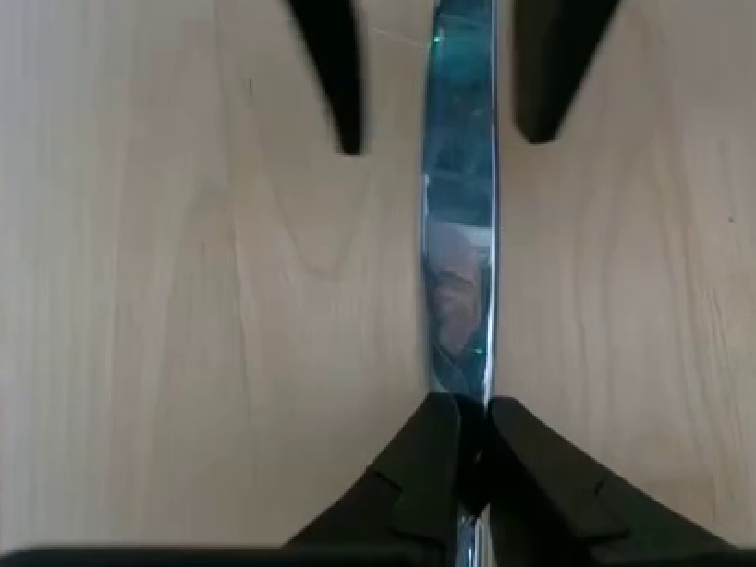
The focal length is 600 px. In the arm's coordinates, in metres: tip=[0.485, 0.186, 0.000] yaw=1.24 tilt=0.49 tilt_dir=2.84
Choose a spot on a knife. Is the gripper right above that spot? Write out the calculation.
Knife: at (455, 268)
Going straight down, the gripper lands at: (472, 421)
Offset right in the image: about -0.002 m
Offset up in the image: about 0.028 m
Image right, in the arm's axes = (cos(yaw), sin(yaw)) = (cos(1.24), sin(1.24)) = (0.325, 0.946)
Image up, in the arm's axes = (-sin(yaw), cos(yaw)) = (-0.946, 0.325)
Move = offset right * image right + offset up * image up = -0.002 * (0.325, 0.946) + 0.028 * (-0.946, 0.325) = (-0.027, 0.007) m
New position = tip + move = (0.485, 0.186) + (-0.027, 0.007) = (0.458, 0.193) m
Distance to move = sqrt((-0.027)^2 + 0.007^2) = 0.028 m
Lined up (within 0.02 m)? 0.028 >= 0.02, so no
